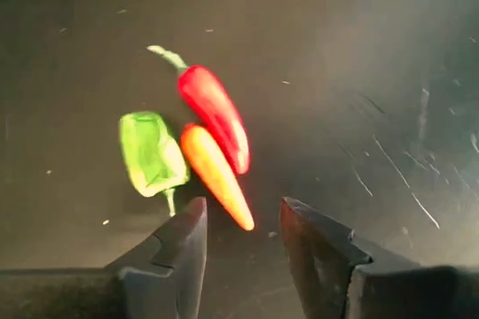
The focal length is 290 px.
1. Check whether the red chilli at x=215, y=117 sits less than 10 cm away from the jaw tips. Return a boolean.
true
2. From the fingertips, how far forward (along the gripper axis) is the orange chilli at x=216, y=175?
2.5 cm or so.
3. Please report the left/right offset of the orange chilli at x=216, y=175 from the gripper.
About 1.3 cm to the left, I think.
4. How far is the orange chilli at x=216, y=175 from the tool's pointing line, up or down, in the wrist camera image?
Approximately 0.3 cm up.
